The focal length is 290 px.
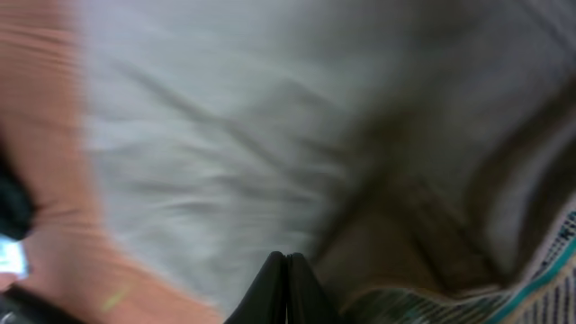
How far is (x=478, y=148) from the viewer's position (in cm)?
13.2

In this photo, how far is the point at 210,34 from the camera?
0.165m

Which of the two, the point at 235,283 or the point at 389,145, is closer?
the point at 389,145

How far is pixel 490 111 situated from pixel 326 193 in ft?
0.298

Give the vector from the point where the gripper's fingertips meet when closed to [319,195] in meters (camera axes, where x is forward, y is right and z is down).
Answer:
(0.082, 0.020, -0.014)

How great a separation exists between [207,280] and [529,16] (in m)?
0.265

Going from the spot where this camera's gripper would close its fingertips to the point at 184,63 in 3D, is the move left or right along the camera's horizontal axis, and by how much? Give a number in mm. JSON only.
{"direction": "left", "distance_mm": 61}

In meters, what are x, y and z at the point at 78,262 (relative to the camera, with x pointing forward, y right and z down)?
(0.332, -0.238, 0.117)

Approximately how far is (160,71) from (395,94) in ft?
0.472

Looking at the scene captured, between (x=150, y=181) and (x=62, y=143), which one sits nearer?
(x=150, y=181)

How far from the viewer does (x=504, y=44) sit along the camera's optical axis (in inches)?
4.58

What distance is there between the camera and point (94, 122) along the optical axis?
0.229m

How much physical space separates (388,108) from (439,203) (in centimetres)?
5.6

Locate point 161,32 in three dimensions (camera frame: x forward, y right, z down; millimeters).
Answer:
(176, -75, -78)

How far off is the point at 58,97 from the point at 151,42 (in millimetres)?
115

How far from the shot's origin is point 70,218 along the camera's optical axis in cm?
30.0

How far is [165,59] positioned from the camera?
0.182 meters

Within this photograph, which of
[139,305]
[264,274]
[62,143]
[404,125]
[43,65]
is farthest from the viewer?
[139,305]

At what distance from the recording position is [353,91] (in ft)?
0.478

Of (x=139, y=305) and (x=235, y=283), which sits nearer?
(x=235, y=283)

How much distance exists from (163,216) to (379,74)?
0.647 ft

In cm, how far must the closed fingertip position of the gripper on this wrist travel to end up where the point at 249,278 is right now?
14.6

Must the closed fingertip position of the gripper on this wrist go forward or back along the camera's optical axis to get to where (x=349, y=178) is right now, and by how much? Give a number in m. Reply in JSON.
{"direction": "forward", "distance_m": 0.070}

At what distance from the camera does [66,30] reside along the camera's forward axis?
20.3 centimetres

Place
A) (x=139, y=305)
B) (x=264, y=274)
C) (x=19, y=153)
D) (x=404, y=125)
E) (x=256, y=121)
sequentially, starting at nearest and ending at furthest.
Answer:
(x=264, y=274), (x=404, y=125), (x=256, y=121), (x=19, y=153), (x=139, y=305)

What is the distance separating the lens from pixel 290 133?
0.550 ft

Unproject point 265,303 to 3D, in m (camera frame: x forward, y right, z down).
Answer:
(0.060, -0.004, 0.030)
